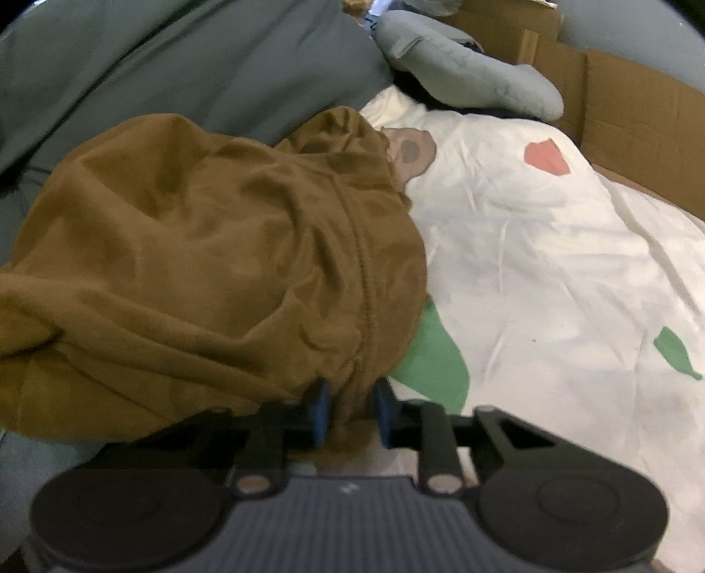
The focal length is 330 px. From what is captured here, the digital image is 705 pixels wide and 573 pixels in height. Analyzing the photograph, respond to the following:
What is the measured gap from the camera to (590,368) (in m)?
0.144

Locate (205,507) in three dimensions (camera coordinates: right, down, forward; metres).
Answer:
(-0.028, 0.038, 0.045)

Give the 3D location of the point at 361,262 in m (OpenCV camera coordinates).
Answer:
(0.004, -0.021, 0.172)

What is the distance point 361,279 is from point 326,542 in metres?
0.137

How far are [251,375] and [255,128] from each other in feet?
0.867

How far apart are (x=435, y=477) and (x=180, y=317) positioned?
10.2 centimetres

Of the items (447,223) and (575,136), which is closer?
(447,223)

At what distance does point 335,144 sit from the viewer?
258 mm

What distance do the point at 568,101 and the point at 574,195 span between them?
0.331 meters

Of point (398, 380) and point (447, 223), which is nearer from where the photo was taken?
point (398, 380)

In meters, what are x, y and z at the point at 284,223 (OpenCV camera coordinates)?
(-0.039, -0.042, 0.167)

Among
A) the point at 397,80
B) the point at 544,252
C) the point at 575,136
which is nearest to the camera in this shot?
the point at 544,252

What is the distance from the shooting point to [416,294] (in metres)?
0.174

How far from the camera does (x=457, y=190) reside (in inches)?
10.32

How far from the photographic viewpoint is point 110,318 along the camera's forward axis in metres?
0.088

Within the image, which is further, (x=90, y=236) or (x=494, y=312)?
(x=494, y=312)

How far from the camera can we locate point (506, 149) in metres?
0.272

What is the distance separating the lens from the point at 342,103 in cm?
31.5

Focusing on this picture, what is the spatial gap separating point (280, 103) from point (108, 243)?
0.823ft

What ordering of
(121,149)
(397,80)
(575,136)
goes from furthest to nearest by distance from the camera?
(575,136)
(397,80)
(121,149)

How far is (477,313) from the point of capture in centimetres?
18.1

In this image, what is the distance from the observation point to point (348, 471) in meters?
0.124

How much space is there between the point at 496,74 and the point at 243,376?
1.378ft
